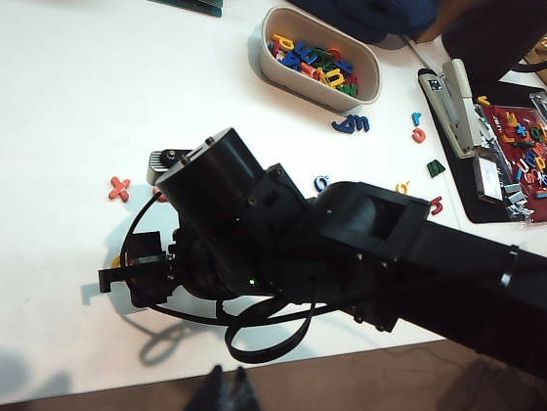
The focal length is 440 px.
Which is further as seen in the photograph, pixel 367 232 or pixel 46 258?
pixel 46 258

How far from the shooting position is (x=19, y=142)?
1.459ft

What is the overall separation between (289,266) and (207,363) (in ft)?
0.759

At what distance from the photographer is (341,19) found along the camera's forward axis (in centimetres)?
70.2

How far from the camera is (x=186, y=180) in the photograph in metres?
0.256

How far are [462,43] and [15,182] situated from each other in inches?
30.16

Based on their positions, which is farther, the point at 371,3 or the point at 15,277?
the point at 371,3

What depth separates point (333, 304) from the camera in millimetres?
253

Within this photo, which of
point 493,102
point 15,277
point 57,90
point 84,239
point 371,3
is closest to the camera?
point 15,277

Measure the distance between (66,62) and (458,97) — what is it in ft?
1.869

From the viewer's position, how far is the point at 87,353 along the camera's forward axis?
1.312 feet

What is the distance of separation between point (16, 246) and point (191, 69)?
29.7 cm

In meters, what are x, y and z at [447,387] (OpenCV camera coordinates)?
(0.558, 0.581, 1.433)

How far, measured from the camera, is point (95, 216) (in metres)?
0.448

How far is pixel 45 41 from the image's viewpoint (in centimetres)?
49.8

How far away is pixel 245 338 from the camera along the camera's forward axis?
0.466 m

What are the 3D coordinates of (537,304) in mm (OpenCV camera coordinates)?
(120, 45, 202)

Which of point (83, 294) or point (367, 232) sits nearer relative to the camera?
point (367, 232)

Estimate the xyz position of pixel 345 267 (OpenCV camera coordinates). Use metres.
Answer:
(0.039, 0.034, 0.240)

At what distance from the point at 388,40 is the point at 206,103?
38.8 cm

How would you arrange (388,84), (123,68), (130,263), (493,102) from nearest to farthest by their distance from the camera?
(130,263), (123,68), (388,84), (493,102)

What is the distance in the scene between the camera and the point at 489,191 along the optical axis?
705 mm

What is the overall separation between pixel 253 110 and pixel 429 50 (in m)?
0.412
